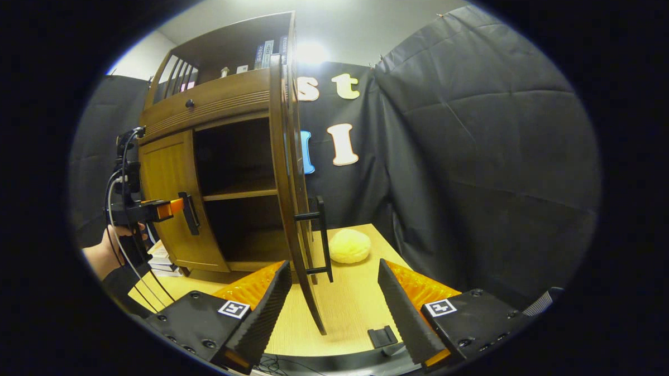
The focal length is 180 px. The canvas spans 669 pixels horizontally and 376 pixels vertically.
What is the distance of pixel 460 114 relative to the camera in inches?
20.51

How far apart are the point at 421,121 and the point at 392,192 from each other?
532mm

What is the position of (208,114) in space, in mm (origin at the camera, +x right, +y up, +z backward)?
(-327, 219, -344)

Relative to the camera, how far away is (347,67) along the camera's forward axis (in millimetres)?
1127

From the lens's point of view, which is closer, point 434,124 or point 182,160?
point 182,160

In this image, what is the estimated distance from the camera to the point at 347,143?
3.710 ft

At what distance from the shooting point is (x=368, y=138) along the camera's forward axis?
1198 mm

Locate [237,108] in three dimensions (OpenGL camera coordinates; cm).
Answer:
(-24.1, 22.3, -35.5)

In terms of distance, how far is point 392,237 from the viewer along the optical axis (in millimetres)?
1107

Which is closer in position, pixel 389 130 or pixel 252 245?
pixel 252 245

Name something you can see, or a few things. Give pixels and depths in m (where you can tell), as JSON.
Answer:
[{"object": "small dark clip", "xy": [382, 336]}, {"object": "yellow round sponge-like ball", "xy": [350, 245], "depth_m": 0.615}, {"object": "table", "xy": [350, 313], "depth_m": 0.380}]

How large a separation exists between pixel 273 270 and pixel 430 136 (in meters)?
0.855

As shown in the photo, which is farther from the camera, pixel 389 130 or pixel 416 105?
pixel 389 130

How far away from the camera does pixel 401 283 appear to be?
9.8cm

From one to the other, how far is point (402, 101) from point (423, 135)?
289 mm

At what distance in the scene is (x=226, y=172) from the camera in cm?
72.6

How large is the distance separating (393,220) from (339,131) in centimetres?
74.4

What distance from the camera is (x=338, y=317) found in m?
0.365
